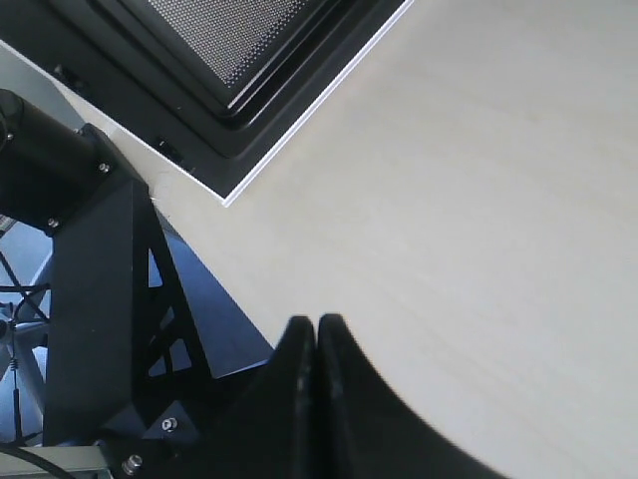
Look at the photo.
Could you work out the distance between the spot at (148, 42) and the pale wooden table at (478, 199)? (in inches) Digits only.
9.5
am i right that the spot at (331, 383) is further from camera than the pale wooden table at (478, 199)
no
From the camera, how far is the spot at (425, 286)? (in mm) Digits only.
341
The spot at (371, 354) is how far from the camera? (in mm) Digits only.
337
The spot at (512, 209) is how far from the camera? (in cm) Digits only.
33.7
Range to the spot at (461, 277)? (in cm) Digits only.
33.3
